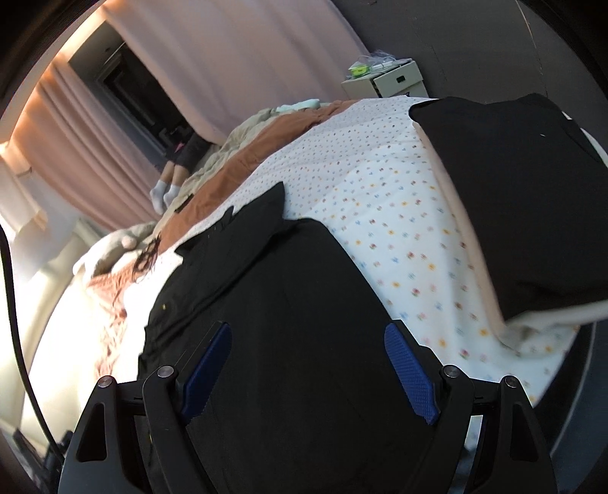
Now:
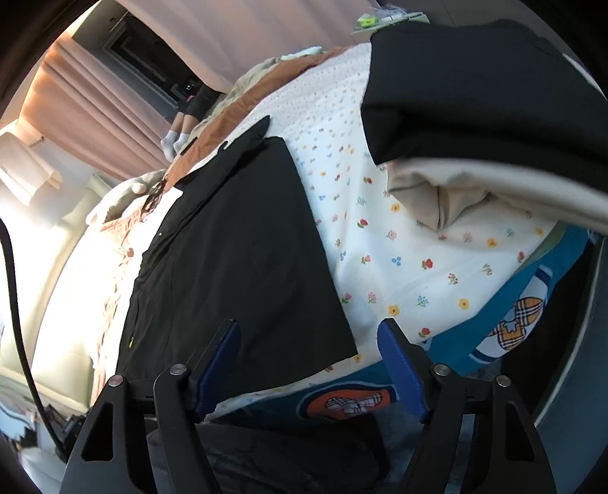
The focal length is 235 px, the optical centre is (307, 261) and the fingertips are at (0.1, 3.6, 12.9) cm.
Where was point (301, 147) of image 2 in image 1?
[354, 241]
